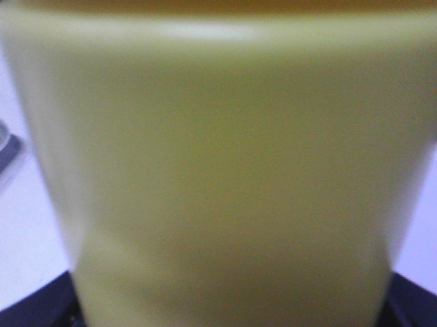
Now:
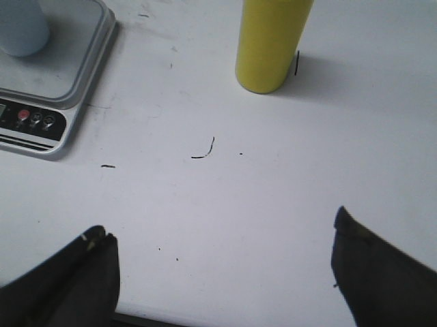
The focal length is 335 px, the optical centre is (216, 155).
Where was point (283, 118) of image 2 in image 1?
out of view
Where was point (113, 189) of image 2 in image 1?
out of view
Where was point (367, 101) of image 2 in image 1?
out of view
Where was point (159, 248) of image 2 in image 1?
out of view
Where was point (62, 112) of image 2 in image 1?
out of view
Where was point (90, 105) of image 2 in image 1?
out of view
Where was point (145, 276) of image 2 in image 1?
out of view
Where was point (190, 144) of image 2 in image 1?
out of view
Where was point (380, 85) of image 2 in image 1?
out of view
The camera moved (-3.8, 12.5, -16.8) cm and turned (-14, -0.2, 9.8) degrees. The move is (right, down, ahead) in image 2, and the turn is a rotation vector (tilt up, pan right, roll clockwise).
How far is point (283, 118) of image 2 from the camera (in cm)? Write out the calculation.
Same point in image 1: out of view, so can't triangulate
Estimated depth ≈ 39.8 cm
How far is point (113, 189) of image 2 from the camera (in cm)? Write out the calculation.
Same point in image 1: out of view, so can't triangulate
Estimated depth ≈ 36.2 cm
